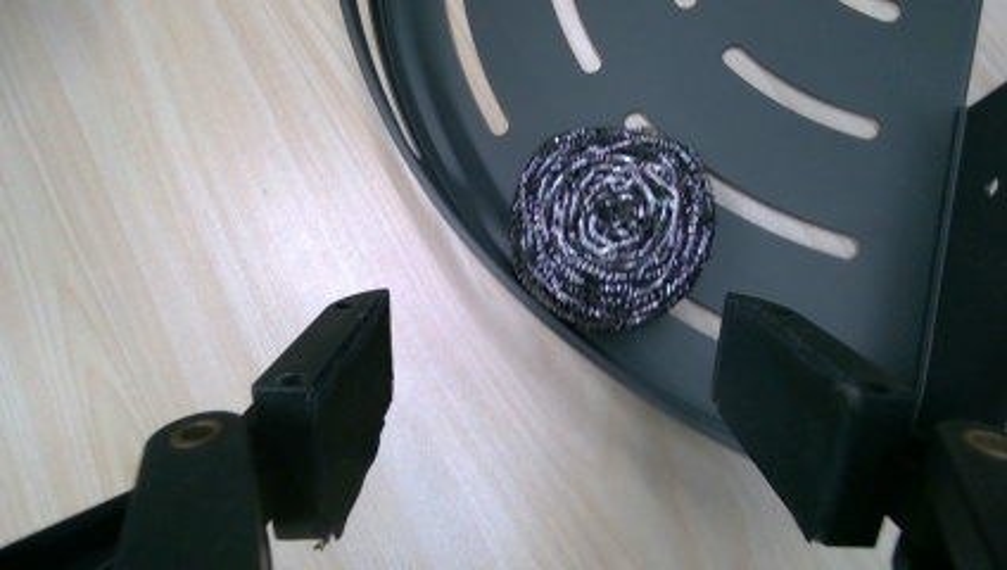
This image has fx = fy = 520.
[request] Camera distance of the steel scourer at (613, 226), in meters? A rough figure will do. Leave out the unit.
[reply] 0.14
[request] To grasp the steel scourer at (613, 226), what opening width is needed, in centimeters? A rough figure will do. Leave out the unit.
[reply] 6
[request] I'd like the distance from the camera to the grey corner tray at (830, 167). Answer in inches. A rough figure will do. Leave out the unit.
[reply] 7
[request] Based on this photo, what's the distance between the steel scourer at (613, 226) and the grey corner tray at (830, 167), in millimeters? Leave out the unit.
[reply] 86
